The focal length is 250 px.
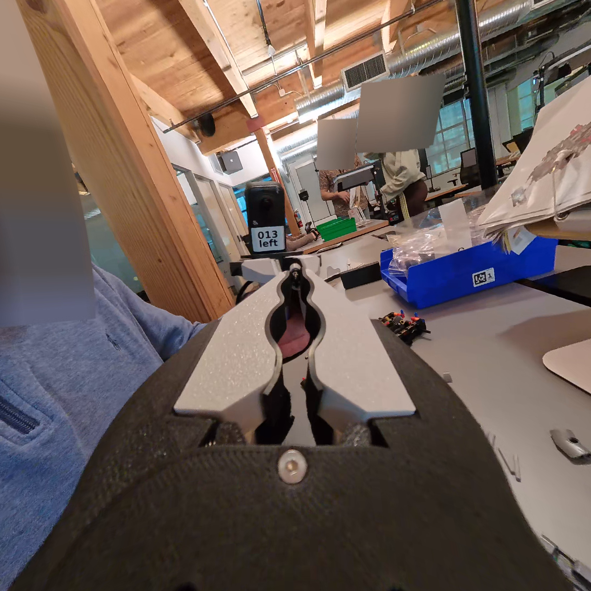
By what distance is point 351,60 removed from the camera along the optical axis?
4.01 meters

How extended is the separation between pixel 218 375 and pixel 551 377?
1.277 ft

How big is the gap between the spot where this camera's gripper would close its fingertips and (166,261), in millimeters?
665

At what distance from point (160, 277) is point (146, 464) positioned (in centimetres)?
76.3

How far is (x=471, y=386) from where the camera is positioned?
314 millimetres

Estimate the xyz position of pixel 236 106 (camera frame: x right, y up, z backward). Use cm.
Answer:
(-107.7, 346.2, -455.4)

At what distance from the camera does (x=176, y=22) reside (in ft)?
8.91

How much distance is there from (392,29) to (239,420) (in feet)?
18.45

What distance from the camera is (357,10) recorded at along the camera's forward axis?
3397 mm

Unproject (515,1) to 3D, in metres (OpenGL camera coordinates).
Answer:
(2.962, 3.960, -3.335)

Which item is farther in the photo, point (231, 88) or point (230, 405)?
point (231, 88)

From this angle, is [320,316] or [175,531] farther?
[320,316]

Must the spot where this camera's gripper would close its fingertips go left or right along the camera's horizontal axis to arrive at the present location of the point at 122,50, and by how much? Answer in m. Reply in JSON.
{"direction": "left", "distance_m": 1.973}

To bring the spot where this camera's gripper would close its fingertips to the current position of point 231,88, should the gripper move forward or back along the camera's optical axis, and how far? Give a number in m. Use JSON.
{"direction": "forward", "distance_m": 3.849}

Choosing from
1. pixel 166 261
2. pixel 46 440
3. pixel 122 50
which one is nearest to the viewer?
pixel 46 440

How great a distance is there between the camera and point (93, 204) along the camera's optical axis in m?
3.69

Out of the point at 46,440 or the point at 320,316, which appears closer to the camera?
the point at 320,316

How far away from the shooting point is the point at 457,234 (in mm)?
479

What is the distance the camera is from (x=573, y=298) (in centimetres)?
41.0

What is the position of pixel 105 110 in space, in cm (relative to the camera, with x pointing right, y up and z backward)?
(-45.7, 44.5, -59.7)

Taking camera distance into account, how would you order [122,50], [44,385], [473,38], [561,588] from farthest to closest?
[122,50] > [473,38] > [44,385] > [561,588]

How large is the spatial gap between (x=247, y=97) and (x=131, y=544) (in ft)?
16.99

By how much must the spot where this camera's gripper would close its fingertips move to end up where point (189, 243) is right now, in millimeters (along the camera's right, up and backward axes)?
(-313, 137, -578)

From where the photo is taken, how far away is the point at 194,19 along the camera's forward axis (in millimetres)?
2430

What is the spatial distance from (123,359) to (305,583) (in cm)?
34.7

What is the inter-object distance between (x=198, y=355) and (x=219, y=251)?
5.08 metres

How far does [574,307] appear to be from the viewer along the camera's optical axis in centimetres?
37.9
